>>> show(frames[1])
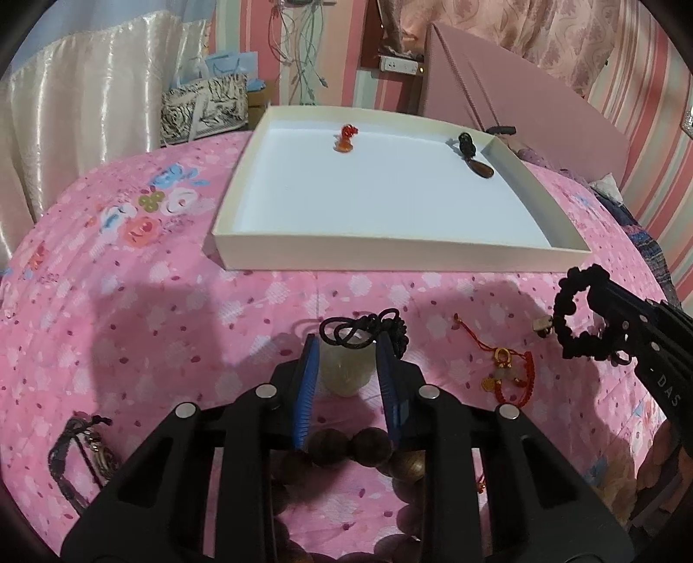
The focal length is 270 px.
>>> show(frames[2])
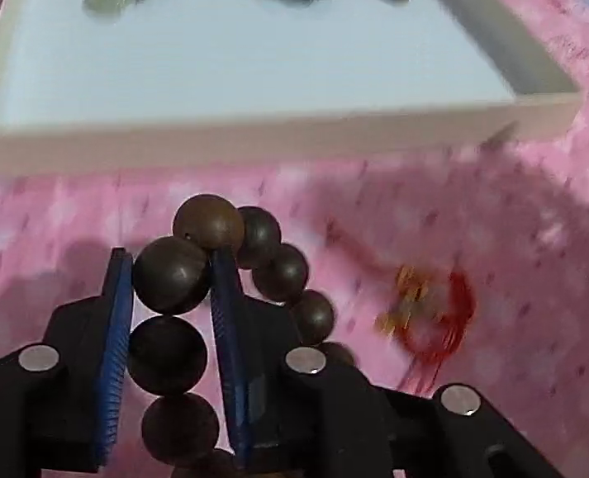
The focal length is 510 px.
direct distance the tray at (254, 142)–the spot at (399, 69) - 13.2 cm
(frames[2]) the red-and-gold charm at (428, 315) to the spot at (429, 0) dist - 27.1 cm
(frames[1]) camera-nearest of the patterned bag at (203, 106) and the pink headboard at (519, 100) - the patterned bag
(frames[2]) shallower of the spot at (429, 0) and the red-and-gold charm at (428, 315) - the red-and-gold charm at (428, 315)
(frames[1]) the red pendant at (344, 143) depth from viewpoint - 27.7 cm
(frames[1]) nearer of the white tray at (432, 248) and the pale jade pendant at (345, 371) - the pale jade pendant
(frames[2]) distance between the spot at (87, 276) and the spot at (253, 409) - 13.3 cm
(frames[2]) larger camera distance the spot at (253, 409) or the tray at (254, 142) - the tray at (254, 142)
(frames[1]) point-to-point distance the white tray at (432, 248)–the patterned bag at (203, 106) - 62.0 cm
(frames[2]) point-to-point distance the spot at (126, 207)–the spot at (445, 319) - 14.1 cm
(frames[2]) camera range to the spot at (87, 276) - 18.6 cm
